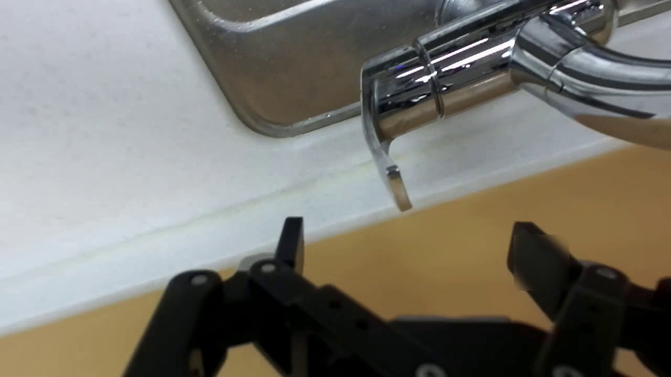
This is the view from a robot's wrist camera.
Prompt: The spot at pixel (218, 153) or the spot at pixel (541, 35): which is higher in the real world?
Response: the spot at pixel (541, 35)

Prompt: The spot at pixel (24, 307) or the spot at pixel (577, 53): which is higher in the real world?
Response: the spot at pixel (577, 53)

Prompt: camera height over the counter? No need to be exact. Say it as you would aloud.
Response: two hundred fifty-two millimetres

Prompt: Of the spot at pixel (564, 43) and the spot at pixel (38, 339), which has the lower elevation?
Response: the spot at pixel (38, 339)

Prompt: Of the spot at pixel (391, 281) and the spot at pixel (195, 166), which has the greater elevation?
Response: the spot at pixel (391, 281)

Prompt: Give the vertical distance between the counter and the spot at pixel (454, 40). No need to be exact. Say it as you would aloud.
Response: fifty-five millimetres

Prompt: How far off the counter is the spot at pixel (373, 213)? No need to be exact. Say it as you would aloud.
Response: forty-seven millimetres

